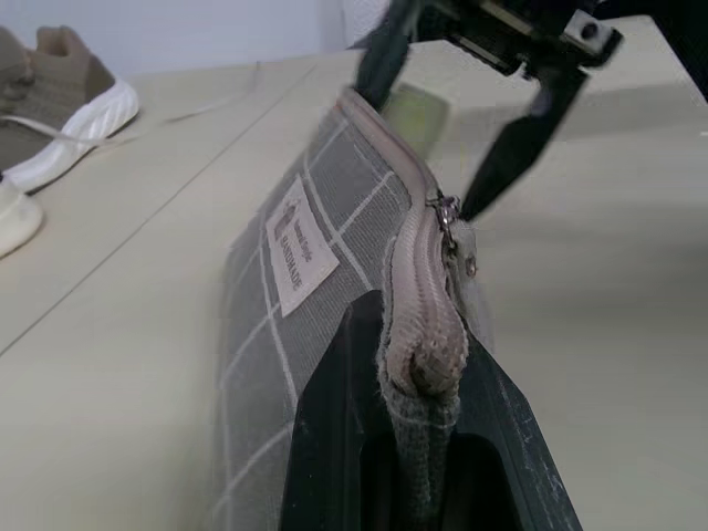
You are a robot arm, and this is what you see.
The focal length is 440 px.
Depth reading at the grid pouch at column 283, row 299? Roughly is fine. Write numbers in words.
Fourteen centimetres.
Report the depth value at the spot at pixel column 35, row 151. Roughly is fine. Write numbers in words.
Thirty-nine centimetres.
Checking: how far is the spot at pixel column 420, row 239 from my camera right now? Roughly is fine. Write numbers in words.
Nine centimetres.
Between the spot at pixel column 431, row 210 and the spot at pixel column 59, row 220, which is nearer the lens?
The spot at pixel column 431, row 210.
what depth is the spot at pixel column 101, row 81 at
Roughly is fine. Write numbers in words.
Forty-seven centimetres.
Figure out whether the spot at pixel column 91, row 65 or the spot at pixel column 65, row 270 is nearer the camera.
The spot at pixel column 65, row 270.
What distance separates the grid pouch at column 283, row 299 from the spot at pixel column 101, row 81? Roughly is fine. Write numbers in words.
Forty-six centimetres.
